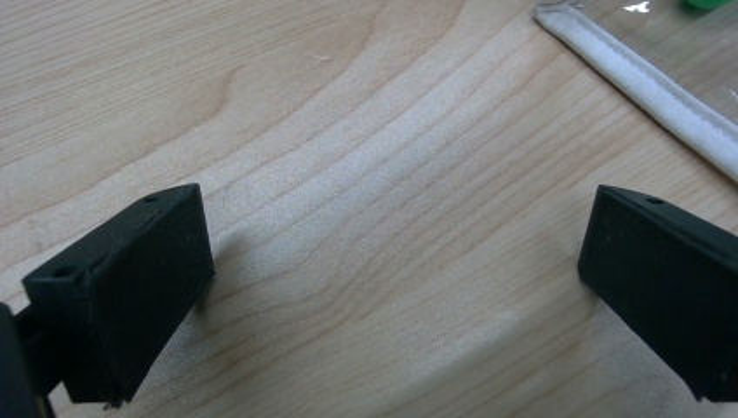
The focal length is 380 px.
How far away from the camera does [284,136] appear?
0.109 metres

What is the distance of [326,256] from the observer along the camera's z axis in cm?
9.6

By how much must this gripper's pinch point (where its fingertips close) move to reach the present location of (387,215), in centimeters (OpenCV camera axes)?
(-0.5, 0.0, -1.1)

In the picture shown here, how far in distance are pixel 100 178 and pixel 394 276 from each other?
0.084 meters

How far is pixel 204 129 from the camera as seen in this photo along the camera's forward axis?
109 mm

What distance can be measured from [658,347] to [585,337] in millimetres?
24

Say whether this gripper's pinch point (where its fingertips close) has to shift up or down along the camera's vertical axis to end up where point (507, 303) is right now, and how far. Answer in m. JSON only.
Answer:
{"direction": "down", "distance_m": 0.021}

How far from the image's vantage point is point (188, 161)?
10.5cm

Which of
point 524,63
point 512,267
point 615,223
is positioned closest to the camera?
point 615,223

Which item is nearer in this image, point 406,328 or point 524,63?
point 406,328

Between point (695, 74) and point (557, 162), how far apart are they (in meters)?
0.059

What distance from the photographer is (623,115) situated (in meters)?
0.113

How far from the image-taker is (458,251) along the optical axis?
0.317 feet

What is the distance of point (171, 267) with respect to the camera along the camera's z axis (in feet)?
0.233

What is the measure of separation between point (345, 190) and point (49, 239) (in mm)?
77

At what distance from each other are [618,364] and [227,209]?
0.337 feet

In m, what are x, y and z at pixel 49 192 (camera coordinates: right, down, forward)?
(-0.086, -0.005, 0.101)

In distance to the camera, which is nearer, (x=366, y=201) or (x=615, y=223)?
(x=615, y=223)

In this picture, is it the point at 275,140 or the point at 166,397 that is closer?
the point at 166,397

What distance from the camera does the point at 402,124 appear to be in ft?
0.363

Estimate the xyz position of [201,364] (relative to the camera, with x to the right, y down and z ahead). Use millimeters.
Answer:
(-38, 35, 85)

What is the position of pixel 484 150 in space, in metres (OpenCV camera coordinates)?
(0.033, -0.017, 0.108)

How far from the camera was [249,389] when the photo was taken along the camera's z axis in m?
0.084

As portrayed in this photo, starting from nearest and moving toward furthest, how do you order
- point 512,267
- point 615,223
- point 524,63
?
point 615,223
point 512,267
point 524,63

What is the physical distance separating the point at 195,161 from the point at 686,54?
0.515 ft

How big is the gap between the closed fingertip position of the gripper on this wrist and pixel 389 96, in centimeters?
3.6

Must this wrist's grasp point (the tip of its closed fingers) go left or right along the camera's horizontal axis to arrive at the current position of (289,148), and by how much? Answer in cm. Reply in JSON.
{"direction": "left", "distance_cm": 3.2}
